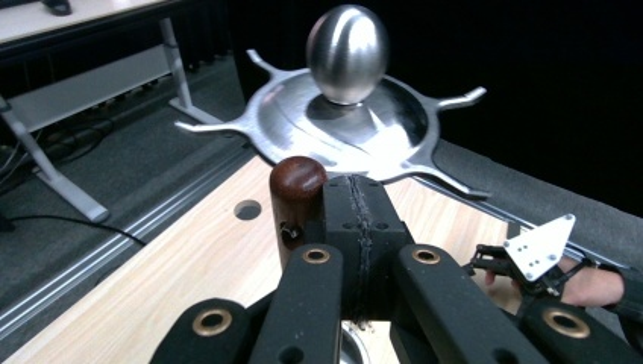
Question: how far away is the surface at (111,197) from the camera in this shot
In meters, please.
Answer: Close to 1.489 m.

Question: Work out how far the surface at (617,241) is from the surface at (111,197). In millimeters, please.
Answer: Close to 2214 mm.

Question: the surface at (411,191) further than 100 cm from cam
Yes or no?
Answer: No.

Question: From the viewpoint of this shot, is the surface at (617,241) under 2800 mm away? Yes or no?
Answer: Yes.

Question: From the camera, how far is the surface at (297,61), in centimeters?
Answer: 163.9 cm from the camera.

